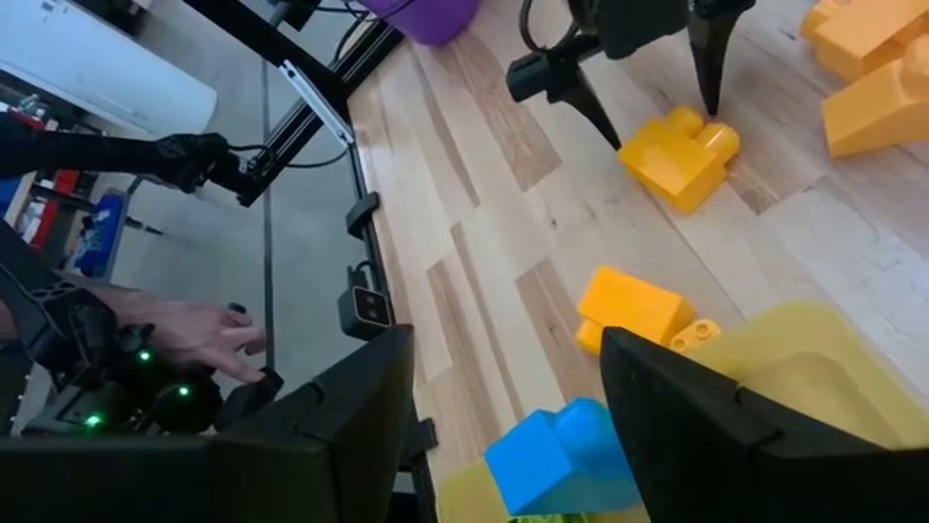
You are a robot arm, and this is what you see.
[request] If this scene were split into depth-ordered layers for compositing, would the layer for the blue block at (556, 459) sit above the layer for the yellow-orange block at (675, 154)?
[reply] Yes
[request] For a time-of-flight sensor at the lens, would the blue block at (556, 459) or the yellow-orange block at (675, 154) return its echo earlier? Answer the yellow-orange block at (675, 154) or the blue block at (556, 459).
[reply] The blue block
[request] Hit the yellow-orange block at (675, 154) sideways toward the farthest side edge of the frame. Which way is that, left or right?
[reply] Left
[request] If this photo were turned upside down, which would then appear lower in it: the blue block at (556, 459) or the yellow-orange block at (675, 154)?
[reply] The yellow-orange block
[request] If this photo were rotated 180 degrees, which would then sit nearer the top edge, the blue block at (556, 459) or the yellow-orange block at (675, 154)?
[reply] The blue block
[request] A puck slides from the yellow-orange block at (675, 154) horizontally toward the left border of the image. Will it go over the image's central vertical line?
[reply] Yes
